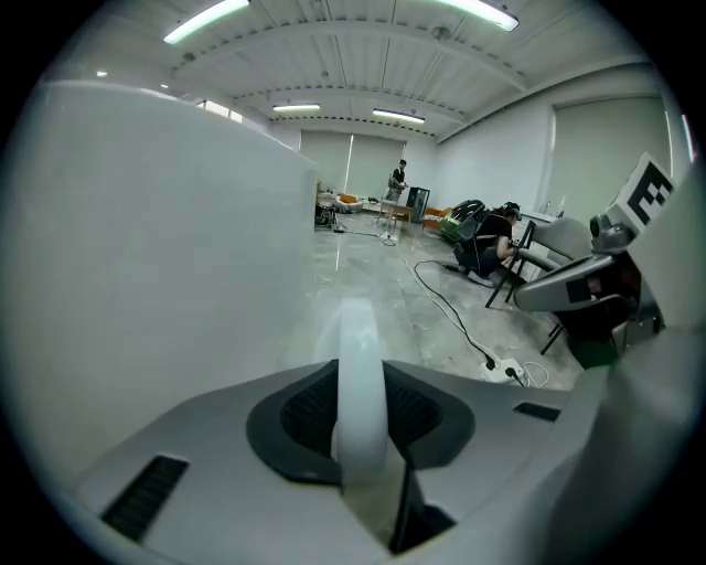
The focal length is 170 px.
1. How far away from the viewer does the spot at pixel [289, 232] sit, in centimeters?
Maybe 36.5 cm.
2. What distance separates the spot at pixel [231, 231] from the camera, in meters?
Roughly 0.174 m.
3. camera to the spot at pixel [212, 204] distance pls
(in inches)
I'd say 5.3 in.
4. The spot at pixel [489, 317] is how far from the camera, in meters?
Depth: 0.826 m.
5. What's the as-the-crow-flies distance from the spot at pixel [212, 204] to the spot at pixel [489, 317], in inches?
Straight line: 48.0 in.
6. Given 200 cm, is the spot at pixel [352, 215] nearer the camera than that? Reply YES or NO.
NO
